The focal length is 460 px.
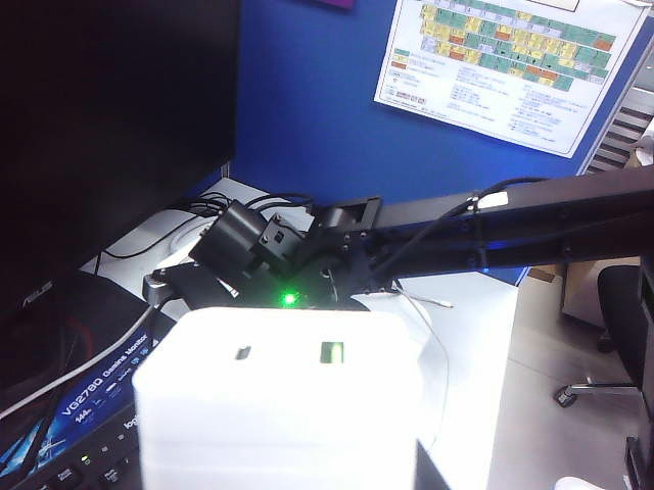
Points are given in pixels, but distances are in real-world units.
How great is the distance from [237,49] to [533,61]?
37.6 cm

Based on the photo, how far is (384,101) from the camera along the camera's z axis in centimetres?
70.2

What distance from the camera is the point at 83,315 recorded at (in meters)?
0.540

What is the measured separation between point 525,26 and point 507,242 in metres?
0.416

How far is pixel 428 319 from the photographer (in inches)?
26.07

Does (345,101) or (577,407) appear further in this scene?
(577,407)

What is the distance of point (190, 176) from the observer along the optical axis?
0.533m

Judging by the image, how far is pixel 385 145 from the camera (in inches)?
29.17

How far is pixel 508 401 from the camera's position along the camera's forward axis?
5.044ft

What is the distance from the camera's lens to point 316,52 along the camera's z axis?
2.305 ft

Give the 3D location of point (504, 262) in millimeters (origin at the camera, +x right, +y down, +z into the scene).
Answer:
(111, 11, 306)

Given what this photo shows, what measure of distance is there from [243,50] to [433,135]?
332 millimetres

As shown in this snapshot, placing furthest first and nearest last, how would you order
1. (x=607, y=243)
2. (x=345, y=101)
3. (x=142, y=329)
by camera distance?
(x=345, y=101) → (x=142, y=329) → (x=607, y=243)

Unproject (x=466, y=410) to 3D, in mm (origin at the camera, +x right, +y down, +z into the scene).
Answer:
(166, 210, 592)

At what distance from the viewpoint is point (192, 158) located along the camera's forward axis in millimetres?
521

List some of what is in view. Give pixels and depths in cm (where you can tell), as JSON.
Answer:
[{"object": "green port", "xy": [331, 352]}, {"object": "keyboard", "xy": [92, 471], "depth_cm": 40.2}]

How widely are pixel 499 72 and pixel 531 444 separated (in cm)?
122.6
